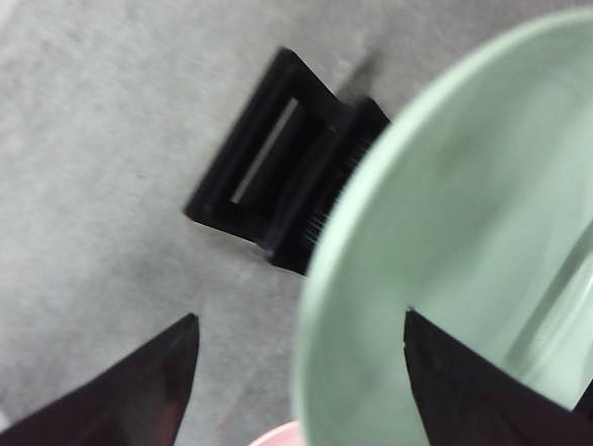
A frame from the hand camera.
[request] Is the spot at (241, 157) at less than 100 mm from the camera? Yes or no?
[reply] No.
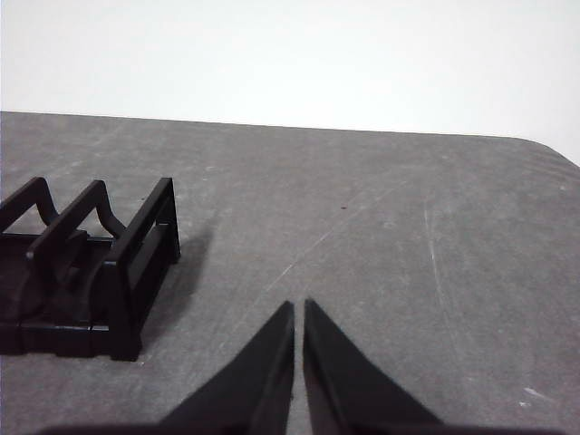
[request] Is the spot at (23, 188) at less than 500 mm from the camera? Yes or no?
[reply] Yes.
